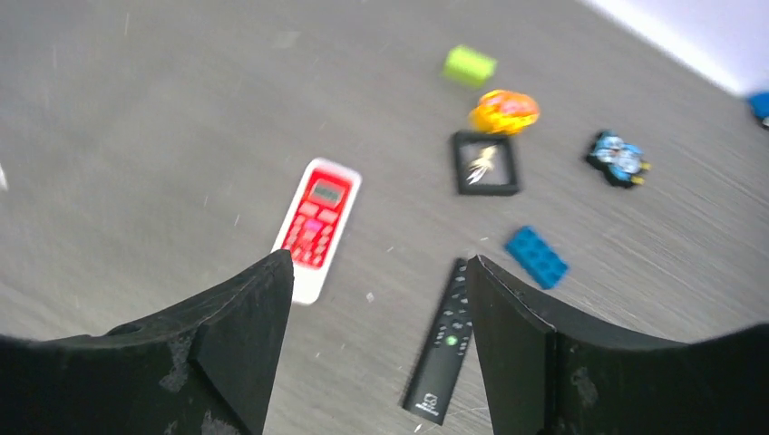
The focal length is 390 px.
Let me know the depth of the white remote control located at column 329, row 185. 37.8 centimeters
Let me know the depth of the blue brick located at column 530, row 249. 40.0 centimeters
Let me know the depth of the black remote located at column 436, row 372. 35.2 centimeters
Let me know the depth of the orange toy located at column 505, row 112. 42.7 centimeters
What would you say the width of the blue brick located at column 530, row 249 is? 3.5 centimeters
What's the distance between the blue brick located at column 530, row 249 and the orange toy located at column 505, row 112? 15.1 centimeters
